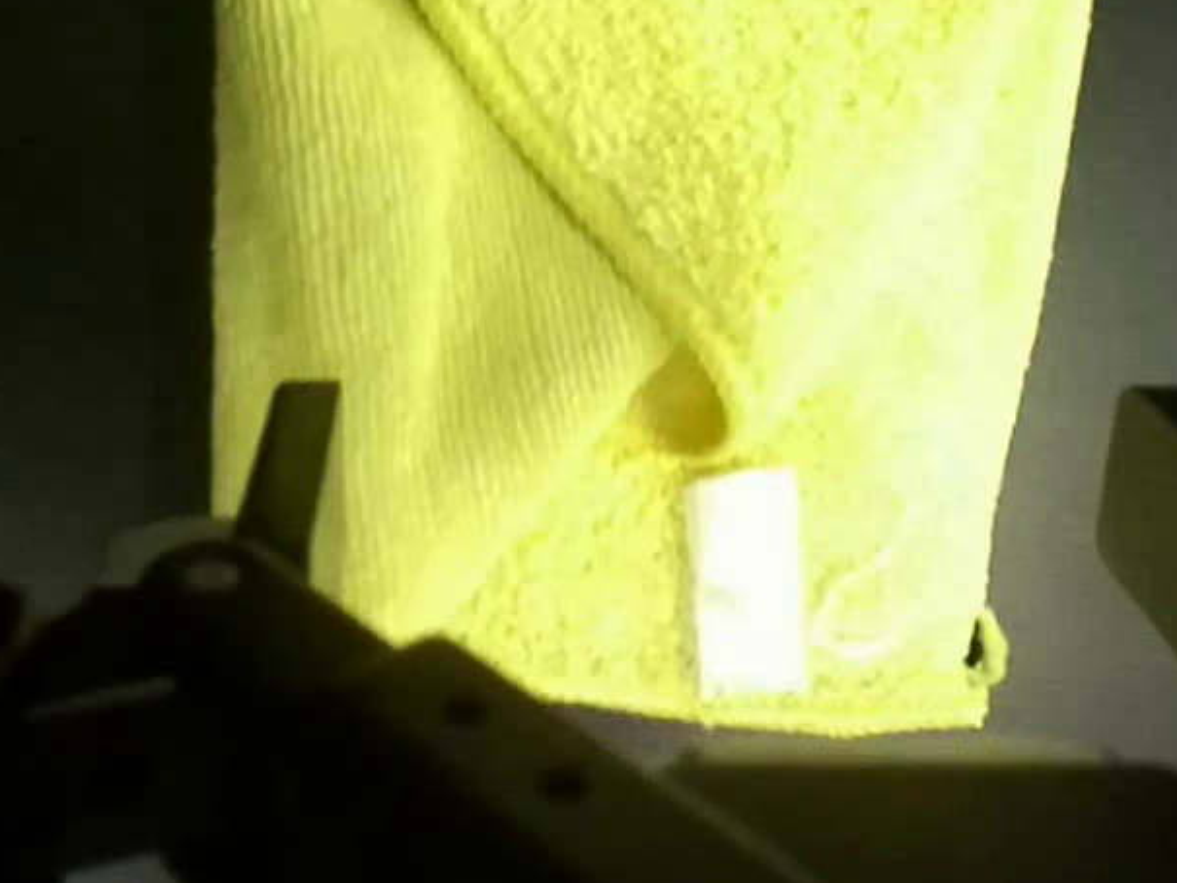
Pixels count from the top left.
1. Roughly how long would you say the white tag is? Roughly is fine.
4 cm
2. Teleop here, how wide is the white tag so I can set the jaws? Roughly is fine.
2 cm
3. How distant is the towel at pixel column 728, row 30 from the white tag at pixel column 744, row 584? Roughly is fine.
9 cm
